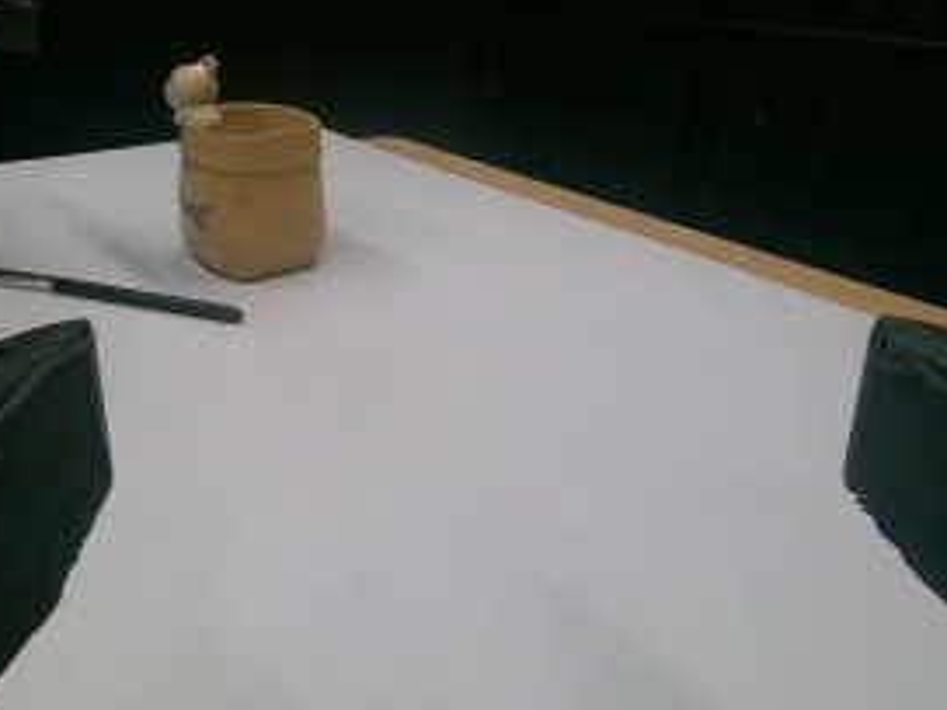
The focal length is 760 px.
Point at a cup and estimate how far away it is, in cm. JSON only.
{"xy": [252, 193], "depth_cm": 37.4}
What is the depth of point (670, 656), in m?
0.190
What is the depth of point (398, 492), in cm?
24.6
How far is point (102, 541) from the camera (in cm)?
22.0
